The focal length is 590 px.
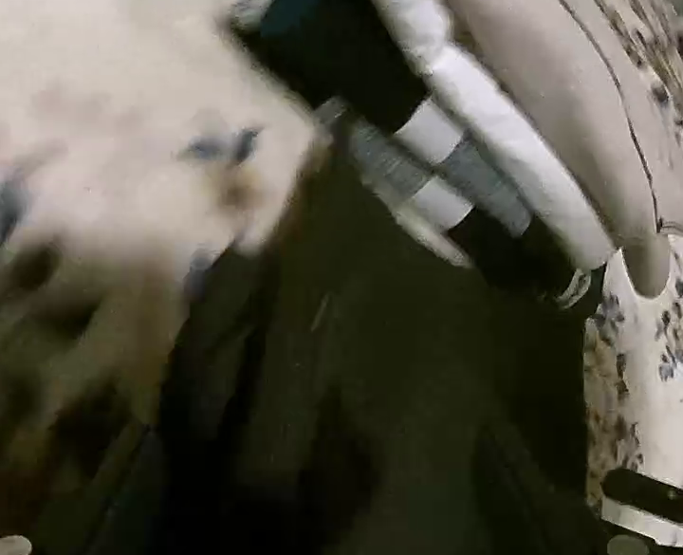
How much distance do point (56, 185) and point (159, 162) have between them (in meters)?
0.044

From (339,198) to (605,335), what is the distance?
0.296m

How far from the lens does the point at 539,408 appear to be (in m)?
0.315

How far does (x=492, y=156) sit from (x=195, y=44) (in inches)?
6.10

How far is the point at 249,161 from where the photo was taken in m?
0.242

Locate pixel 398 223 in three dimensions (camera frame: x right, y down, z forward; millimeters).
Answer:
(29, -27, 295)

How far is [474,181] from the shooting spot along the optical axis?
29.6 centimetres

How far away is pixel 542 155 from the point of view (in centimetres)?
28.4

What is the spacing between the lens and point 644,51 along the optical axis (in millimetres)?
701

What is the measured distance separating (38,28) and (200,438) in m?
0.168

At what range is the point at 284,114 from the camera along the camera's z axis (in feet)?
0.854

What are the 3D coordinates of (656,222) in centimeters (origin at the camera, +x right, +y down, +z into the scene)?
(18.7, -3.2, 30.6)

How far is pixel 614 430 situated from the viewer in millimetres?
425

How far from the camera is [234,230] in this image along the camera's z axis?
23.0 centimetres

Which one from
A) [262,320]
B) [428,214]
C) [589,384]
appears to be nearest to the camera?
[262,320]

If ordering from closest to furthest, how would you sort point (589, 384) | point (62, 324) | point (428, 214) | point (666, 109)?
point (62, 324) → point (428, 214) → point (589, 384) → point (666, 109)

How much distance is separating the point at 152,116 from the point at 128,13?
50 millimetres

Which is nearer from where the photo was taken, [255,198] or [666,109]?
[255,198]

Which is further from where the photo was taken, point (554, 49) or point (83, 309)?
point (554, 49)

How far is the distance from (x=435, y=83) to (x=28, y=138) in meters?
0.177

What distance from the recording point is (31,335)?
0.167m

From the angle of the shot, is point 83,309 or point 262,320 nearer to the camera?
point 83,309

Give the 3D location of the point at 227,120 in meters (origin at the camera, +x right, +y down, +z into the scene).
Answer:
(-0.049, -0.067, 0.239)
